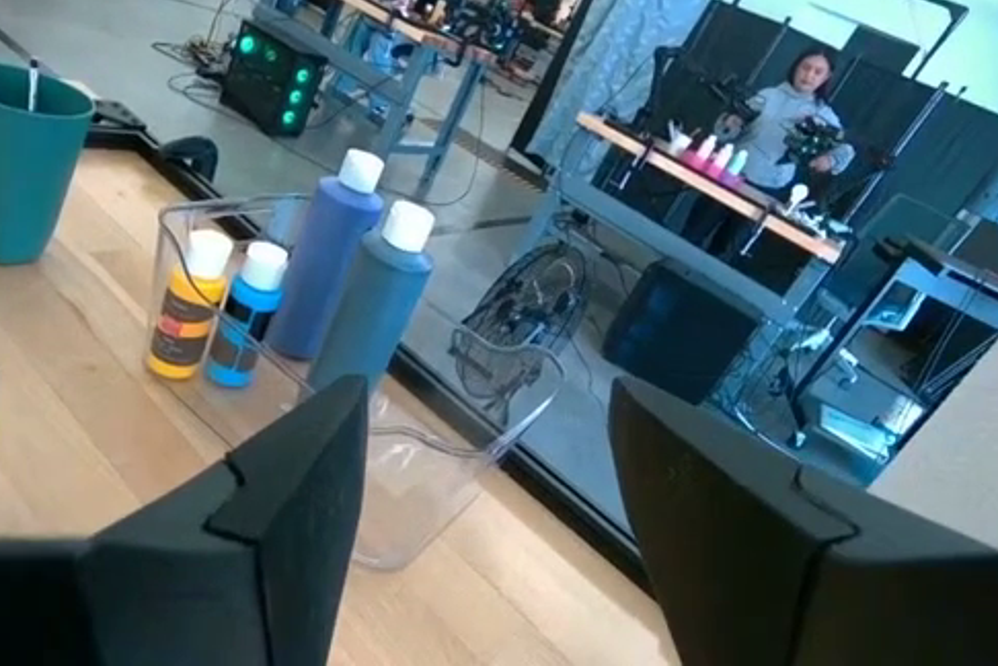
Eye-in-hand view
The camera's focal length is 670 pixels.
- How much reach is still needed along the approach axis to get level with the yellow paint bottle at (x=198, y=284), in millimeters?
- about 294 mm
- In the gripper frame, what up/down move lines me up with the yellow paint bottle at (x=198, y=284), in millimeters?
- 87 mm down
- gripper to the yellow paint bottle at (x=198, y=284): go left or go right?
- left
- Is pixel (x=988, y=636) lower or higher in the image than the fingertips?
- lower
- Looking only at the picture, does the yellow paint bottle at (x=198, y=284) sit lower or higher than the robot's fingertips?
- higher
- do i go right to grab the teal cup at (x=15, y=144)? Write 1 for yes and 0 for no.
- 0
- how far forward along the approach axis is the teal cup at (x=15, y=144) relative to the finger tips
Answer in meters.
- about 0.335 m
